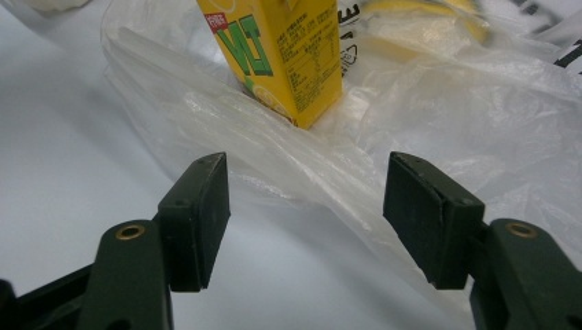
How far is the carton from me, looking through this camera? Report lengths in mm. Leave out the unit. Answer: 134
How far is the surface at 170,213 away from the surface at 404,256? Report lengths in mm. Leave out the unit. Answer: 124
From this vantage point, how far off is the surface at 466,125? Report lengths in mm. Leave out the unit. Answer: 176
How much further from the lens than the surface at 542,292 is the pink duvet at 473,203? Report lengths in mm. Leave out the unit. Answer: Not visible.
depth from camera for the bag at 330,171
Report lengths in mm. Leave out the unit. Answer: 175
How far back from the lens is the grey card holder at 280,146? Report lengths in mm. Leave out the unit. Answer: Not in the image.
